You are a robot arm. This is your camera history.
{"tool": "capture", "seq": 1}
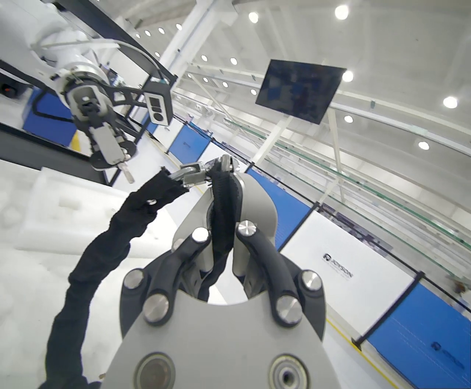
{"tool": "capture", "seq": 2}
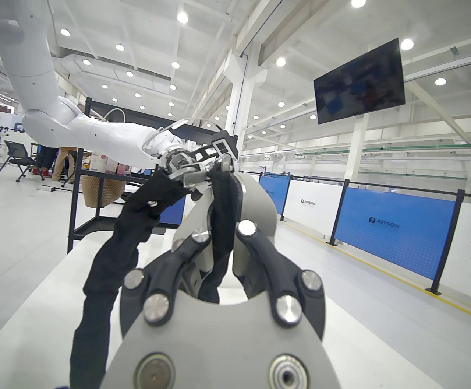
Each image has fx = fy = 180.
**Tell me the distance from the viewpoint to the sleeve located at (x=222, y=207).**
0.109 m.

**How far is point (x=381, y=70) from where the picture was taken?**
2.405 m.

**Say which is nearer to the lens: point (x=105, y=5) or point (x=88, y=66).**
Point (x=105, y=5).

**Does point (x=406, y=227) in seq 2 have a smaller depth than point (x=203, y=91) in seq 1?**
Yes.

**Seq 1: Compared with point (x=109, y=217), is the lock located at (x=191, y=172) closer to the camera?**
Yes.

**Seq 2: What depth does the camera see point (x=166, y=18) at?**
2.976 m.

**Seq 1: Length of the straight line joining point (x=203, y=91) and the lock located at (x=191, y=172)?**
6.325 m.

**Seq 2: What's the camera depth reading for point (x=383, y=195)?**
2.473 m.

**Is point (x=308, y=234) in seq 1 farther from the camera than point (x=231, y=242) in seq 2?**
Yes.

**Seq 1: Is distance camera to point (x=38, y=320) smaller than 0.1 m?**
No.

